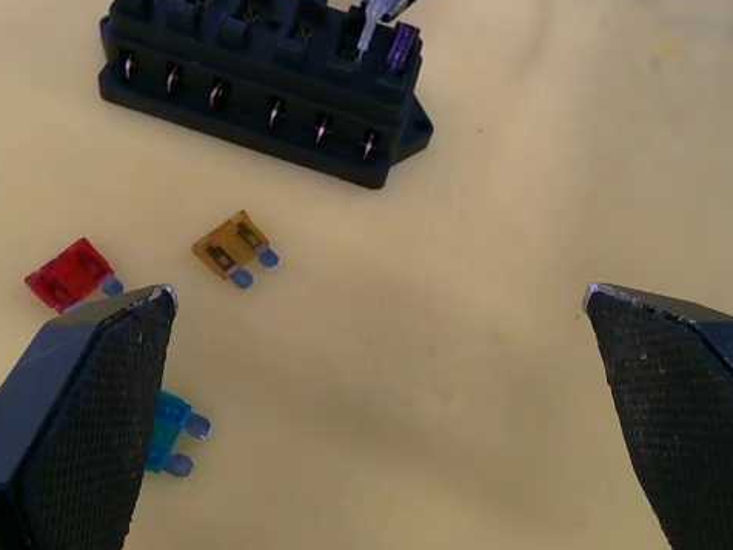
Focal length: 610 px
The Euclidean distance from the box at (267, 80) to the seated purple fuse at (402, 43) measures 1.6 inches.
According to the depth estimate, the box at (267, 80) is 6.9 inches from the camera.
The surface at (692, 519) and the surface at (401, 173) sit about 5.3 inches from each other.
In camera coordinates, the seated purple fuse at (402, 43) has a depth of 6.8 inches.
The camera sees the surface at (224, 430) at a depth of 5.5 inches.
